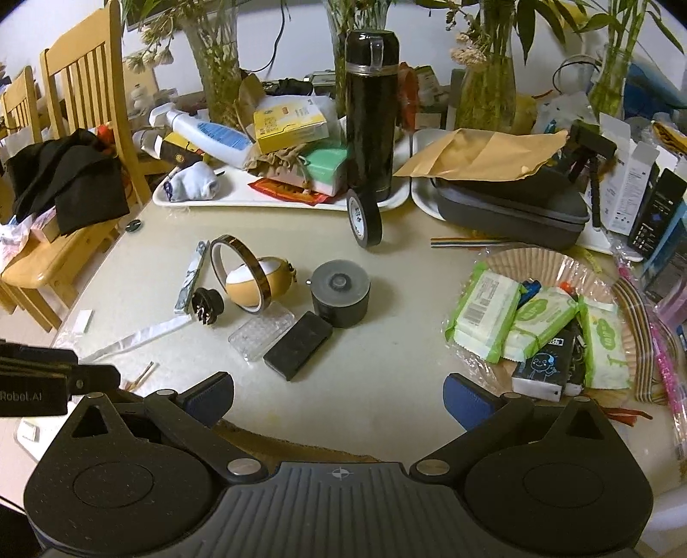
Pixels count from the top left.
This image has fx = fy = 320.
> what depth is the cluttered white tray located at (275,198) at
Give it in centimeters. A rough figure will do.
46 centimeters
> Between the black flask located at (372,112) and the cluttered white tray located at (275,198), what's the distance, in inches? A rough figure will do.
8 inches
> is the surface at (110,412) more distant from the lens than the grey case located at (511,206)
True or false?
false
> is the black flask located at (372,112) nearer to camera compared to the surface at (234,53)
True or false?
true
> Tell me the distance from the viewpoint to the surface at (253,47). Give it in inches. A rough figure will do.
33 inches
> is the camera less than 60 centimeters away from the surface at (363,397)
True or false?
true
